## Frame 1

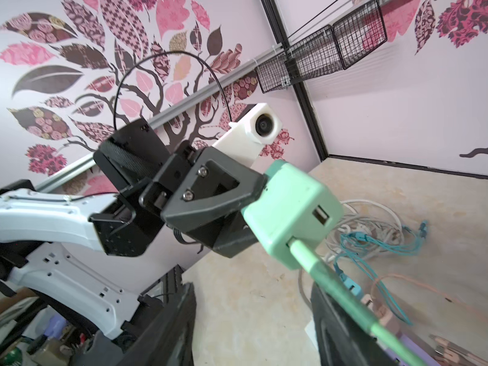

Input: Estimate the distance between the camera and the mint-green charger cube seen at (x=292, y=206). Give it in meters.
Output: 0.095 m
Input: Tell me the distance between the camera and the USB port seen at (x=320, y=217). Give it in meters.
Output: 0.095 m
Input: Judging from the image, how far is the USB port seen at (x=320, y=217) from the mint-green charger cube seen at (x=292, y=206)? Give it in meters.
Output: 0.014 m
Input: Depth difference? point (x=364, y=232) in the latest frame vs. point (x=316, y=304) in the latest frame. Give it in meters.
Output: 0.346 m
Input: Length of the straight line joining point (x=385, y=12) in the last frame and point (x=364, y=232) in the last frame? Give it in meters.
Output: 0.484 m
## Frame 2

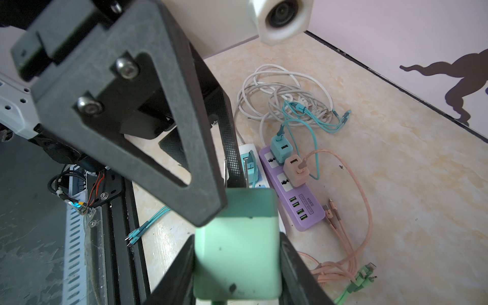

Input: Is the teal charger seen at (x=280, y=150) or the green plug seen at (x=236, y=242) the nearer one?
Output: the green plug
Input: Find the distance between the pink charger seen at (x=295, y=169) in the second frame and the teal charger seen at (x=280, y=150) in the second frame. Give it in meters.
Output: 0.041 m
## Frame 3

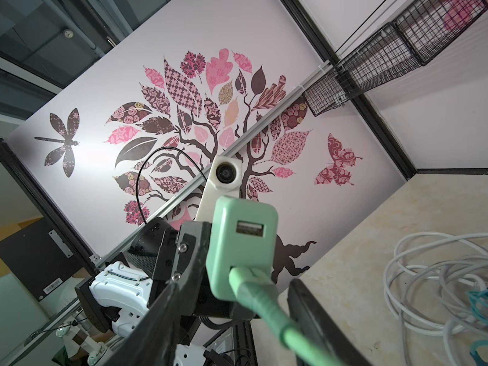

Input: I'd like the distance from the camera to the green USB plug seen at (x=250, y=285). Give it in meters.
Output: 0.069 m
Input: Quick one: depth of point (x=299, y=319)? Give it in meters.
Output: 0.086 m
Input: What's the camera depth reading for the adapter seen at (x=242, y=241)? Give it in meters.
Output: 0.086 m
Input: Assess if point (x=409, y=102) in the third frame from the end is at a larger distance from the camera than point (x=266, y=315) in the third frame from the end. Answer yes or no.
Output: yes
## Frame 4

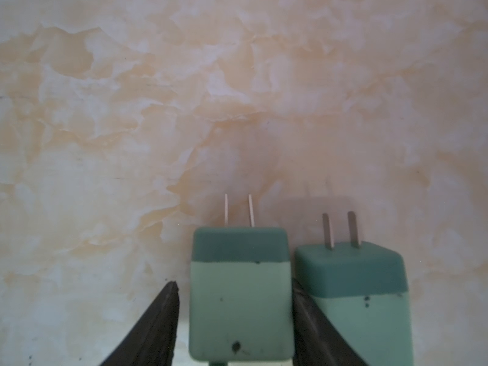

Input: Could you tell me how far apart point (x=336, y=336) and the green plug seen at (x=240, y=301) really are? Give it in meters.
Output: 0.032 m
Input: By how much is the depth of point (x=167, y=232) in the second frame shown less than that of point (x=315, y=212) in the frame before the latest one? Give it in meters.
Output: 0.427 m
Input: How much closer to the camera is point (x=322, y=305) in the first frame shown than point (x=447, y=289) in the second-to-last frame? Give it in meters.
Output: 0.267 m
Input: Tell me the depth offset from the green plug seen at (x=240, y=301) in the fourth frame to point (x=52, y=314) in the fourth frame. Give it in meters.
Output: 0.022 m
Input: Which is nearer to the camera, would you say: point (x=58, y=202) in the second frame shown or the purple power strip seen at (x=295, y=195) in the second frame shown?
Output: the purple power strip seen at (x=295, y=195) in the second frame shown
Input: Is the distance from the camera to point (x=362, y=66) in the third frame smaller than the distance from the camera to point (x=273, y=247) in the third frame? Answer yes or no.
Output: no
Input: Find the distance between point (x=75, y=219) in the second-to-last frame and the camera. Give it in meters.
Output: 0.668 m
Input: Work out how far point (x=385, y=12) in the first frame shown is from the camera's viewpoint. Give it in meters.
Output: 0.455 m
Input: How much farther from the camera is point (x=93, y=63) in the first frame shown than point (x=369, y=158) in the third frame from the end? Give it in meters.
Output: 0.217 m
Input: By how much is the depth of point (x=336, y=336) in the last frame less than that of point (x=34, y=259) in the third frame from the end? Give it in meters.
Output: 0.248 m
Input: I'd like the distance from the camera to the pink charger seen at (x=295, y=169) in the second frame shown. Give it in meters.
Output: 0.284 m
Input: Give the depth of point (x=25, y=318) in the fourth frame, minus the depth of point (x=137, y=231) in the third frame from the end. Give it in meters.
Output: -0.217 m
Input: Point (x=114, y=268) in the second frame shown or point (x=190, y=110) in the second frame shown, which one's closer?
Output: point (x=190, y=110) in the second frame shown
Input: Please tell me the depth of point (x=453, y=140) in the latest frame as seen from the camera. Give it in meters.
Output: 0.126 m
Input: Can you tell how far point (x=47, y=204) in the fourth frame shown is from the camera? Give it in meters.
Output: 0.104 m
